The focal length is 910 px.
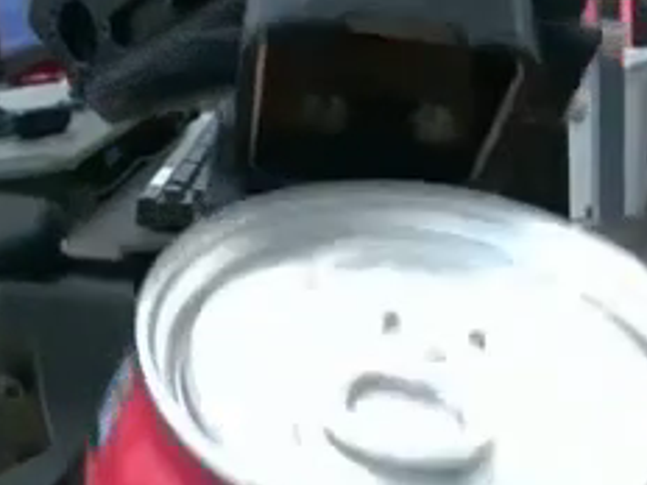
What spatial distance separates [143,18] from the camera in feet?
0.82

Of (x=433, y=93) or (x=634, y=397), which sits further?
(x=433, y=93)

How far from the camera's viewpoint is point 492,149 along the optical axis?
0.541 ft

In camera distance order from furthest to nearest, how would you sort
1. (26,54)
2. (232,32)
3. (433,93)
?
(26,54)
(232,32)
(433,93)

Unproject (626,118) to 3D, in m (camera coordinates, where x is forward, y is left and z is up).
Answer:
(3.267, -1.064, 0.430)

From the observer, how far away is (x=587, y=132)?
10.871 feet

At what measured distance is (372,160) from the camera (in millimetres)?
170

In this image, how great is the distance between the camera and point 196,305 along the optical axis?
3.28 inches

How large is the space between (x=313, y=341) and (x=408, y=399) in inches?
0.41

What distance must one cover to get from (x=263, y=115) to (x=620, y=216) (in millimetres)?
3418

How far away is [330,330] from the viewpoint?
82 millimetres

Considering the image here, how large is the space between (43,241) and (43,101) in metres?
0.89

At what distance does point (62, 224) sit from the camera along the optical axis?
165mm

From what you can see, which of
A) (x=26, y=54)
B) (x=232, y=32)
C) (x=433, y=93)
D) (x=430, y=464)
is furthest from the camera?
(x=26, y=54)

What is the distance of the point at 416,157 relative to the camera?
0.552ft

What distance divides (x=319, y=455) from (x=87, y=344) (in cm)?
8.4

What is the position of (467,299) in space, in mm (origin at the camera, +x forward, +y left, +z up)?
(86, -14, -6)

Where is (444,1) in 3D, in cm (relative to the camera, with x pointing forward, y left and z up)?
(14.6, -1.9, 3.7)

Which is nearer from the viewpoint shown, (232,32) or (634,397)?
(634,397)

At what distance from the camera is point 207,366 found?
0.08 m

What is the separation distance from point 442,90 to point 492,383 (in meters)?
0.08

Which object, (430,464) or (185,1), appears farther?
(185,1)

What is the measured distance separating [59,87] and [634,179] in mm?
2790
